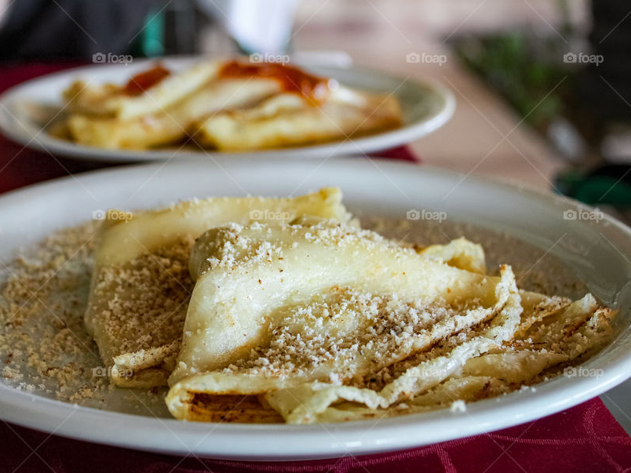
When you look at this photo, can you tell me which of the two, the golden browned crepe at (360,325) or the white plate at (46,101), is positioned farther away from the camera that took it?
The white plate.

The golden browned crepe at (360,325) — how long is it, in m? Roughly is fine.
About 0.16 m.

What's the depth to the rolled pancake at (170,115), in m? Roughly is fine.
About 0.63 m.

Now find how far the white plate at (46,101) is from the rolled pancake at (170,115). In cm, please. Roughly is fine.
About 10 cm.

